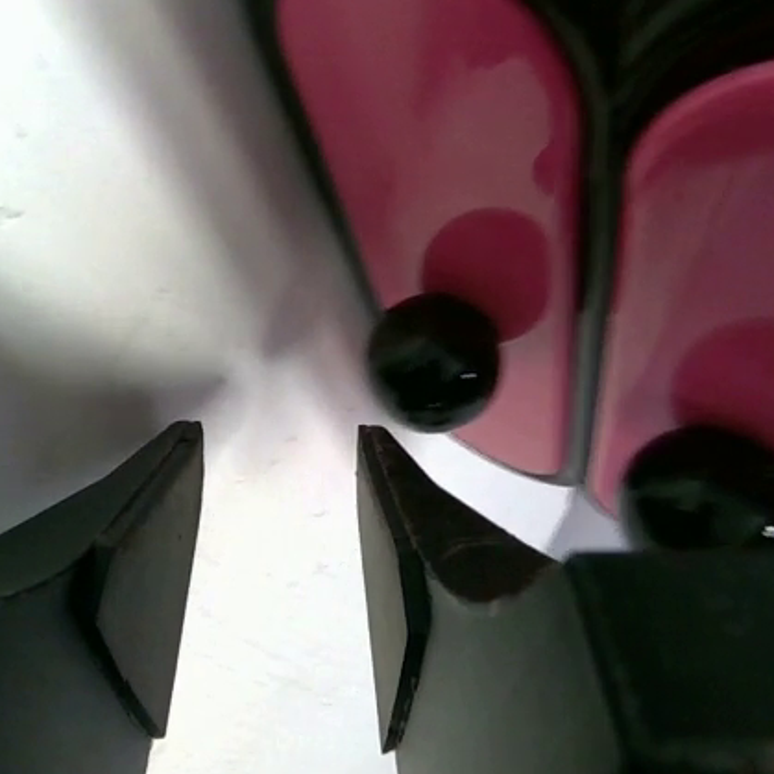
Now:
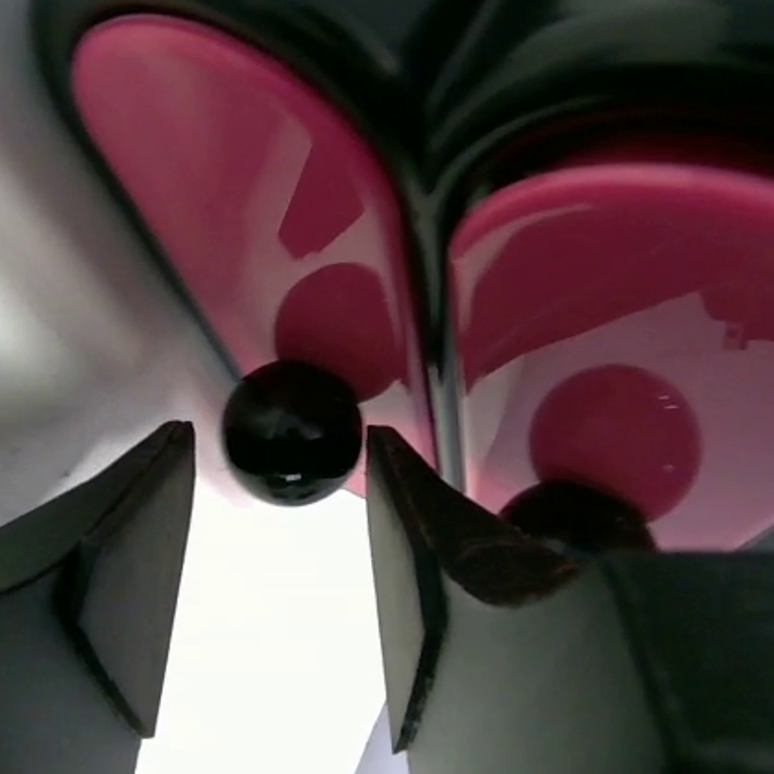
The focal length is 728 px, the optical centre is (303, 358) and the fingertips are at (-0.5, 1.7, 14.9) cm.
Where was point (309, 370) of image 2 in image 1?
[453, 303]
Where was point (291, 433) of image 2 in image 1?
[433, 364]
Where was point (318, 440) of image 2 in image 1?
[459, 372]
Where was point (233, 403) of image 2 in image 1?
[375, 333]
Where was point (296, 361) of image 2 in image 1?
[441, 294]
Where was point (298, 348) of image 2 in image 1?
[445, 280]
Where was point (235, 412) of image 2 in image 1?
[376, 341]
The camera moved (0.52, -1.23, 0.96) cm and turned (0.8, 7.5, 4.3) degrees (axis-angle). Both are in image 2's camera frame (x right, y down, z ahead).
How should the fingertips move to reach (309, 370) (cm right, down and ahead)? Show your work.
In image 1: (453, 303)
Lens distortion: small
Corrected for the turn = (453, 303) rotated by (-0.8, -7.5, -4.3) degrees = (352, 307)
Shift in y = 307 - 370 = -63 px
Pixels from centre = 307 - 358 = -51 px
Depth = (focal length * move down - pixels from centre * move ahead) / shift = (728 * (-1.23) - (-51) * 0.96) / (-63) = (-895.44 - (-48.96)) / (-63) = -846.48 / (-63) = 13.4 cm
Right of the camera = (x - centre x) * depth / focal length = (309 - 303) * 13.4 / 728 = 0.1 cm
Down from the camera = (y - centre y) * depth / focal length = (370 - 358) * 13.4 / 728 = 0.2 cm
Offset = (right, down, depth) - fingertips = (0.1, 0.2, 13.4) - (-0.5, 1.7, 14.9) = (0.6, -1.5, -1.5) cm
Is that point where the fingertips would close? no
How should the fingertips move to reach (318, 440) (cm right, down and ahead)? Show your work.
In image 1: (459, 372)
Lens distortion: small
Corrected for the turn = (459, 372) rotated by (-0.8, -7.5, -4.3) degrees = (363, 374)
Shift in y = 374 - 440 = -66 px
Pixels from centre = 374 - 358 = 16 px
Depth = (focal length * move down - pixels from centre * move ahead) / shift = (728 * (-1.23) - 16 * 0.96) / (-66) = (-895.44 - 15.36) / (-66) = -910.8 / (-66) = 13.8 cm
Right of the camera = (x - centre x) * depth / focal length = (318 - 303) * 13.8 / 728 = 0.3 cm
Down from the camera = (y - centre y) * depth / focal length = (440 - 358) * 13.8 / 728 = 1.6 cm
Offset = (right, down, depth) - fingertips = (0.3, 1.6, 13.8) - (-0.5, 1.7, 14.9) = (0.8, -0.1, -1.1) cm
Is that point where the fingertips would close? yes
